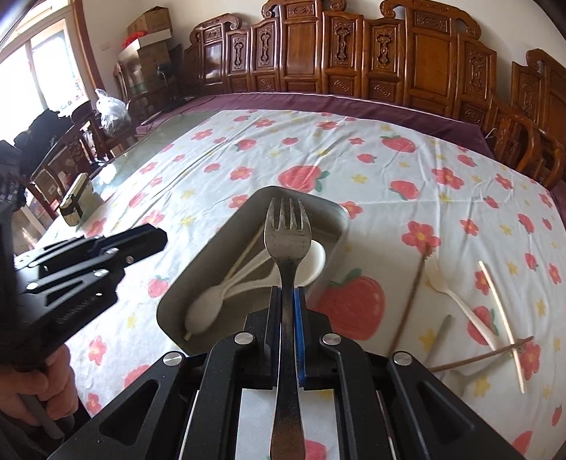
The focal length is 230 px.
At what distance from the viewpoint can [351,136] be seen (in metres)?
0.46

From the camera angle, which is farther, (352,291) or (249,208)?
(249,208)

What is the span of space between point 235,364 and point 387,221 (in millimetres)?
279

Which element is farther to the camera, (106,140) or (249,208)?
(106,140)

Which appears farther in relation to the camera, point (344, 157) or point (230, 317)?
point (344, 157)

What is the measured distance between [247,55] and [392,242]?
1.49 m

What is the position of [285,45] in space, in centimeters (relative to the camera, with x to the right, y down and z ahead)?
(0.8, -107.6, 101.0)

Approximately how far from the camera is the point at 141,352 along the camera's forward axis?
20.5 cm

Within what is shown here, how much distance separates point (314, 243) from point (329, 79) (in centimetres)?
115.6

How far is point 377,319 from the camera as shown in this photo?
20.5cm

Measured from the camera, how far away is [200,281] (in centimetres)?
23.5

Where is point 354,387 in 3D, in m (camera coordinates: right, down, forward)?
(0.021, 0.046, 0.053)

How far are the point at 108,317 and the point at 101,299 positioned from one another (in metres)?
0.24

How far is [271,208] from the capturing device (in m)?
0.15

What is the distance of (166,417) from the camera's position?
0.04 metres

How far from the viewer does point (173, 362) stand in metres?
0.06

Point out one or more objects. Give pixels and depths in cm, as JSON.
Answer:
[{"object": "steel tray", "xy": [170, 303], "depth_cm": 20.0}, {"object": "white plastic fork", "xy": [455, 299], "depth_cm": 19.7}, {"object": "metal fork", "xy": [287, 247], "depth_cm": 13.9}]

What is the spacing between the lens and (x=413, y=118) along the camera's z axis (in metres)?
0.77
